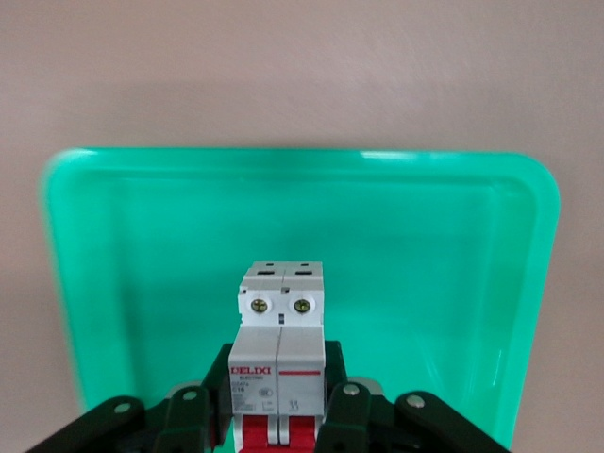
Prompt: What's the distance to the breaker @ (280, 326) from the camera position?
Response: 15.2 cm

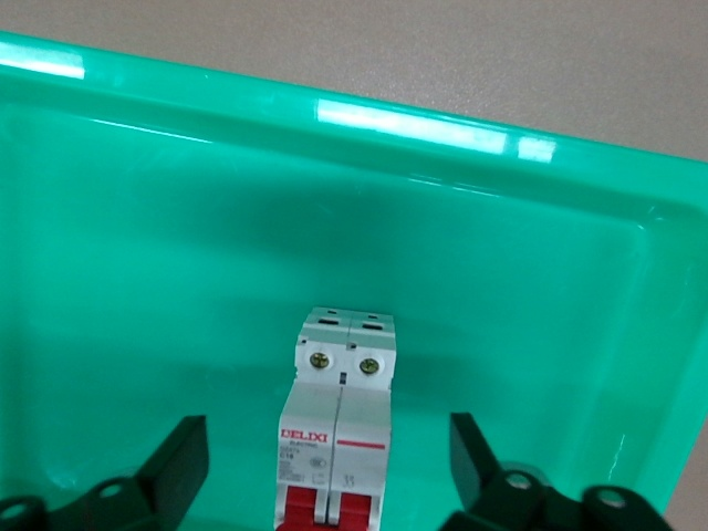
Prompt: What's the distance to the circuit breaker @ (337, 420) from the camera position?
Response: 13.3 cm

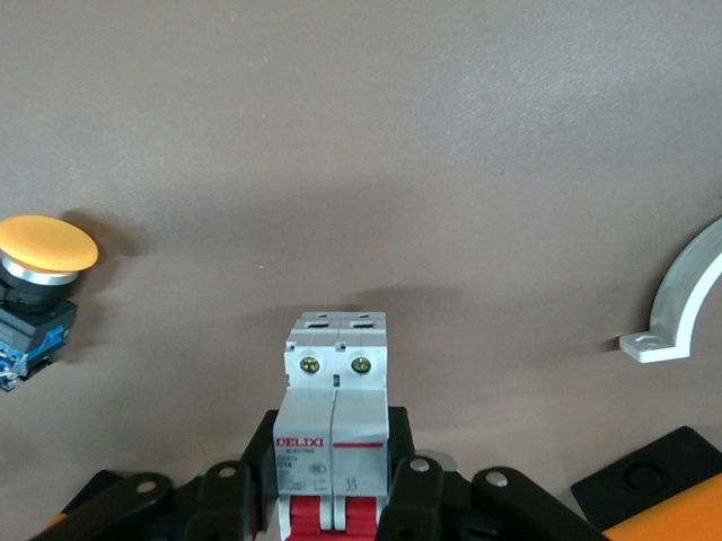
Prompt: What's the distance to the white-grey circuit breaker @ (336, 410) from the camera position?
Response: 13.9 cm

